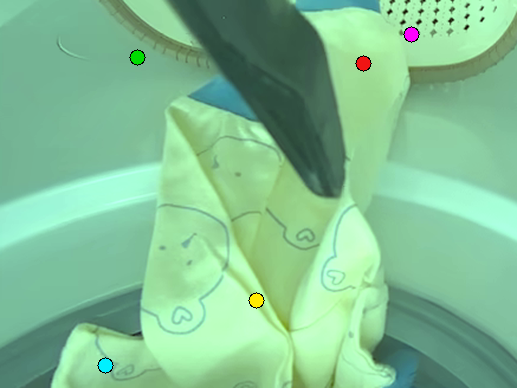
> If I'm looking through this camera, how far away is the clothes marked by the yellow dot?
Approx. 0.296m.
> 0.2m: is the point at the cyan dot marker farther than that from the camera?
Yes.
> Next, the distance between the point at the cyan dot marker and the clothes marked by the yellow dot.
Approx. 0.078m.
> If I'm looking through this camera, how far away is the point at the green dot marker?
Approx. 0.511m.
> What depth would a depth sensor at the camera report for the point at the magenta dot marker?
Approx. 0.448m.
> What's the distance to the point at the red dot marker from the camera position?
Approx. 0.391m.
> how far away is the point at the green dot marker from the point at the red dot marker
Approx. 0.195m.
